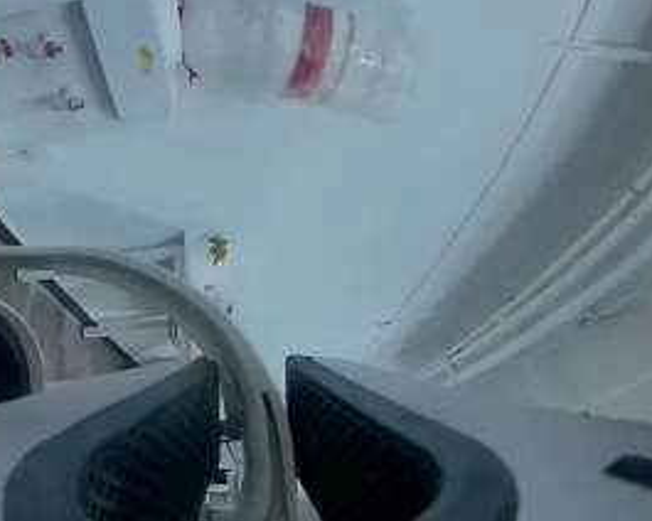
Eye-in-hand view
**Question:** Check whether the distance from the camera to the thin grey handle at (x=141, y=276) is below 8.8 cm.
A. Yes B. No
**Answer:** B. No

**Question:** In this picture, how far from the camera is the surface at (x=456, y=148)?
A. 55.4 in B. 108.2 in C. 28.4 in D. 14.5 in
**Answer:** A. 55.4 in

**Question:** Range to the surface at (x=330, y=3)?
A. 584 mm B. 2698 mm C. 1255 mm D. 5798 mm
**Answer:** A. 584 mm

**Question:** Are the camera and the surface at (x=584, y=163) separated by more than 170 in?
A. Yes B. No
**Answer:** B. No

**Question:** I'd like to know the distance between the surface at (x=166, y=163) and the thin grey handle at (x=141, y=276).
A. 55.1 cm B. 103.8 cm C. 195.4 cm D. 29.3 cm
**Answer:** B. 103.8 cm

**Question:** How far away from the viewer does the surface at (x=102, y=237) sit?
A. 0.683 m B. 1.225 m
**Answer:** B. 1.225 m

